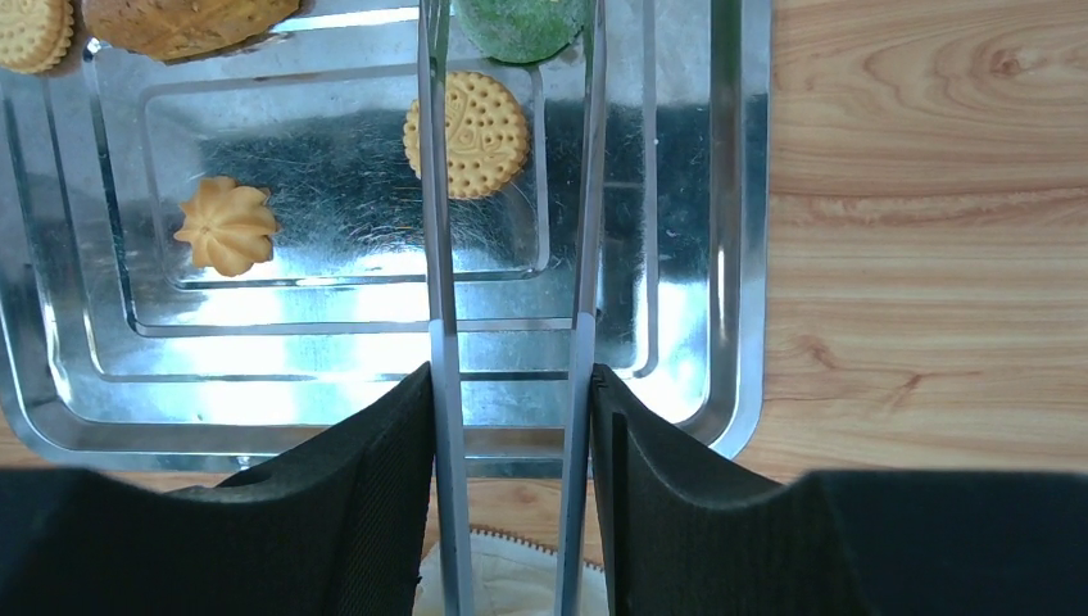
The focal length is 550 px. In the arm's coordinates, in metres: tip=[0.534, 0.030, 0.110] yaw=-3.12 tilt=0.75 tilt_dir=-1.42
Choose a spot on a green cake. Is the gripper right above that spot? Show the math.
Green cake: pixel (518, 31)
Going straight down, the gripper lands at: (550, 325)
Gap right in the image: about -0.012 m
Gap up in the image: about 0.115 m
Image right, in the arm's axes = (cos(yaw), sin(yaw)) = (cos(-3.12), sin(-3.12)) = (-1.000, -0.022)
Image up, in the arm's axes = (-sin(yaw), cos(yaw)) = (0.022, -1.000)
Move = gap right * image right + gap up * image up = -0.012 * (-1.000, -0.022) + 0.115 * (0.022, -1.000) = (0.015, -0.115) m
Target = tip + move = (0.534, 0.030) + (0.015, -0.115) = (0.549, -0.085) m
Length of the move = sqrt(0.015^2 + (-0.115)^2) = 0.116 m
Lined up (within 0.02 m)? 0.116 >= 0.02, so no
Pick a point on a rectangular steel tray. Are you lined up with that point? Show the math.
Rectangular steel tray: pixel (178, 368)
Going straight down, the gripper lands at: (550, 325)
Gap right in the image: about -0.178 m
Gap up in the image: about -0.024 m
Image right, in the arm's axes = (cos(yaw), sin(yaw)) = (cos(-3.12), sin(-3.12)) = (-1.000, -0.022)
Image up, in the arm's axes = (-sin(yaw), cos(yaw)) = (0.022, -1.000)
Move = gap right * image right + gap up * image up = -0.178 * (-1.000, -0.022) + (-0.024) * (0.022, -1.000) = (0.177, 0.028) m
Target = tip + move = (0.534, 0.030) + (0.177, 0.028) = (0.711, 0.058) m
Length of the move = sqrt(0.177^2 + 0.028^2) = 0.179 m
Lined up (within 0.02 m)? 0.179 >= 0.02, so no
